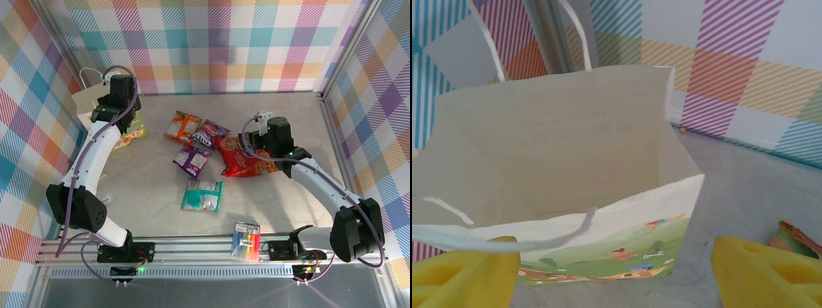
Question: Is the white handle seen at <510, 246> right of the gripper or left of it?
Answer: Left.

